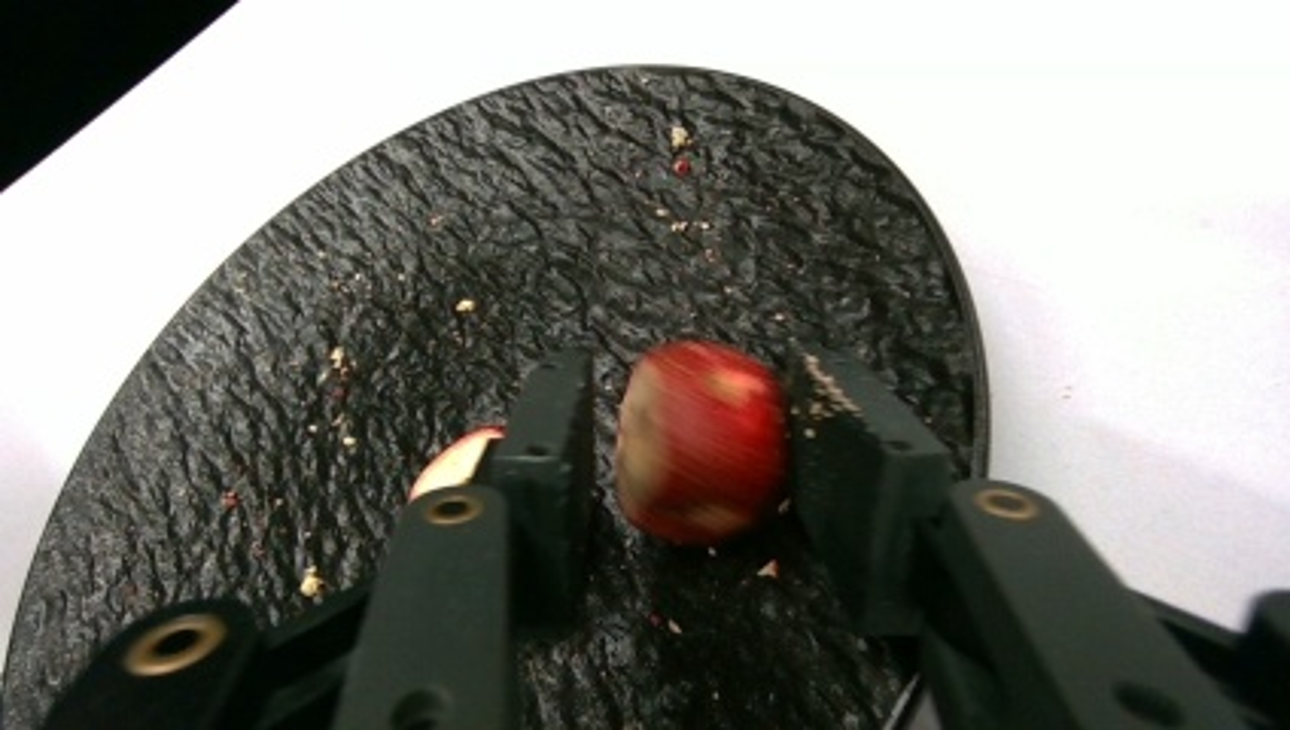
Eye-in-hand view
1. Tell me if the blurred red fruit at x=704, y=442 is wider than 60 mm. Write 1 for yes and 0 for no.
0
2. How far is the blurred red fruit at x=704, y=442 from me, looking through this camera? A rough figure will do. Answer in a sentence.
In this image, the depth of the blurred red fruit at x=704, y=442 is roughly 3 in.
